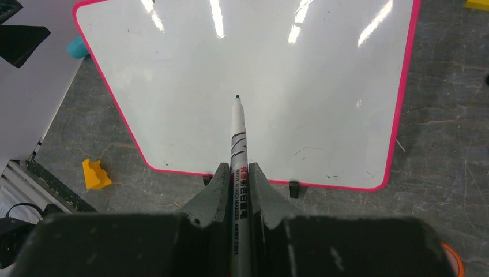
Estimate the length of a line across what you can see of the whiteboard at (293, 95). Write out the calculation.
Real size ≈ 41.4 cm
Edge pixels: (112, 95), (402, 95)
Apparent size = 402 - 112 = 290 px
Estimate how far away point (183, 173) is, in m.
0.470
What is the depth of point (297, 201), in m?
0.412
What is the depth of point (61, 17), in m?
0.637
